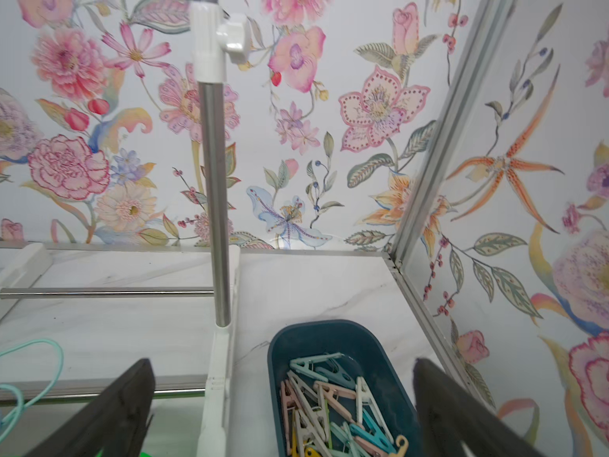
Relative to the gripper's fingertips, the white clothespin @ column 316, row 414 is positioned 2 in right, 10 in down and 5 in forward.
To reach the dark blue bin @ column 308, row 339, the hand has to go right.
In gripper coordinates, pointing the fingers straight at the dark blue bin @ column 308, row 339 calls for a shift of 1 in right and 9 in down.
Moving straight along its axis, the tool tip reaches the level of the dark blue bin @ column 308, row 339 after 9 in.
